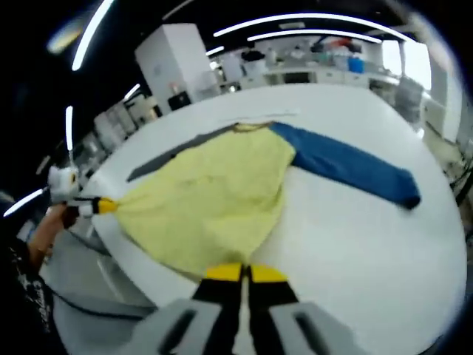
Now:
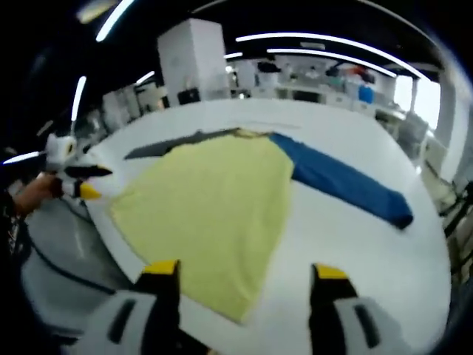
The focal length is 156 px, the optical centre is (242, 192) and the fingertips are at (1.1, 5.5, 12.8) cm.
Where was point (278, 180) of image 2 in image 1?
[281, 171]
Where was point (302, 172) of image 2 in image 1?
[304, 159]
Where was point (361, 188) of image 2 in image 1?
[365, 170]
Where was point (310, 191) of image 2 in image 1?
[313, 178]
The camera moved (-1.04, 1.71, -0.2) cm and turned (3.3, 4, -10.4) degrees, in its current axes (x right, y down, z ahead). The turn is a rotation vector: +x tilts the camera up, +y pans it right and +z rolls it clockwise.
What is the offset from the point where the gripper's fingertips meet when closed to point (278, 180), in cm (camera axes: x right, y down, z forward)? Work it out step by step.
Match in image 1: (281, 171)
Lens distortion: too large to triangulate
Depth by eye ~ 26.8 cm
Right of the camera ~ 6.4 cm
Down from the camera ~ -2.1 cm
From the fingertips = (right, down, depth) - fingertips = (6.4, -2.1, 26.8) - (1.1, 5.5, 12.8) = (5.3, -7.6, 14.0) cm
Would closing now pinch that exact spot? no
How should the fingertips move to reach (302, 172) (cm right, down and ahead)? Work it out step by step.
Match in image 1: (304, 159)
Lens distortion: small
With the camera's turn undone = (304, 159) rotated by (-3.3, -4, 10.4) degrees = (295, 179)
Disparity in x = 295 - 302 = -7 px, too small to triangulate
Depth by eye ~ 27.9 cm
Right of the camera ~ 11.3 cm
Down from the camera ~ -3.9 cm
From the fingertips = (right, down, depth) - fingertips = (11.3, -3.9, 27.9) - (1.1, 5.5, 12.8) = (10.2, -9.4, 15.1) cm
Would closing now pinch that exact spot? no
